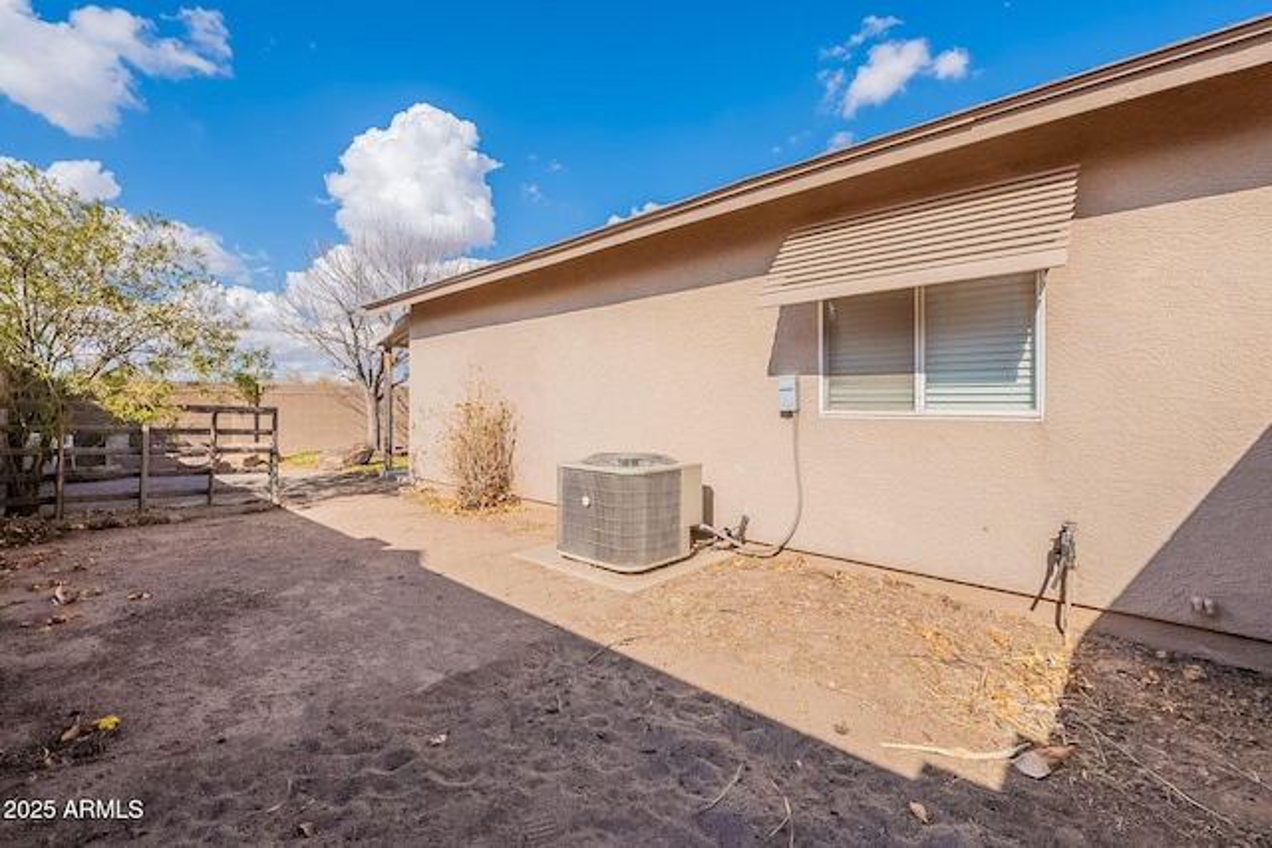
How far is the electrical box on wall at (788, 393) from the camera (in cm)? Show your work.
Opposite edges: (788, 374), (789, 416)
True size ≈ 38.1 cm
Size in pixels = √((789 − 788)² + (416 − 374)²) = 42 px
Focal length ≈ 540 px
Depth = focal length × true size / size in pixels = 540 × 38.1 / 42 = 489.9 cm
